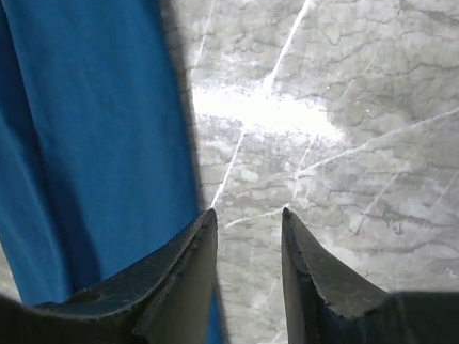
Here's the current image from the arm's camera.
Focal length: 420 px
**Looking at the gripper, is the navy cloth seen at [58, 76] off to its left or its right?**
The navy cloth seen at [58, 76]? left.

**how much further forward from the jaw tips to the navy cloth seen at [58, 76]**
12.4 centimetres along the approach axis.

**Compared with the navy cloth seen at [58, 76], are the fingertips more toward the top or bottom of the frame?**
The fingertips are closer to the bottom edge than the navy cloth seen at [58, 76].

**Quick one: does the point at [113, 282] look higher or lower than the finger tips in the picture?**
In the picture, the point at [113, 282] appears lower than the finger tips.

